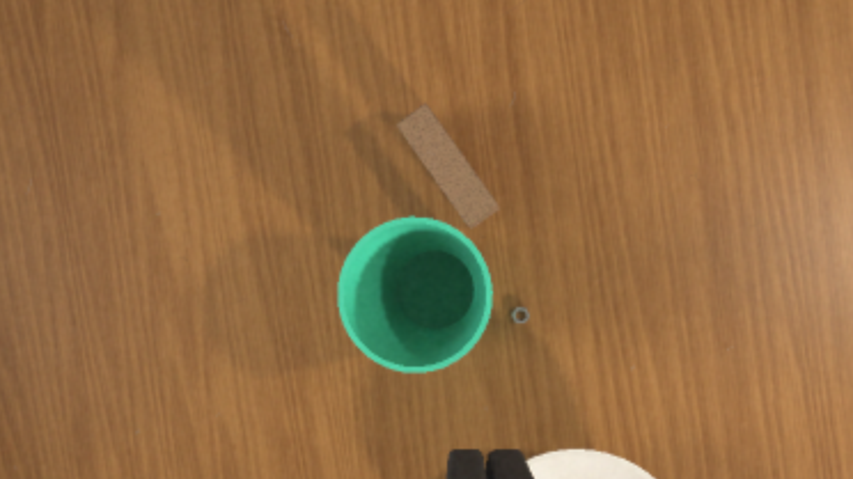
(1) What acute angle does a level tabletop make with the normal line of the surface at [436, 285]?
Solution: Approximately 90°
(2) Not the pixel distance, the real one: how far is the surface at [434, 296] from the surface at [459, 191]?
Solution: Approximately 3 in
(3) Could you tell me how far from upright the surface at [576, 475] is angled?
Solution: Approximately 37°
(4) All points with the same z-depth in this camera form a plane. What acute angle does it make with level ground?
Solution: Approximately 7°
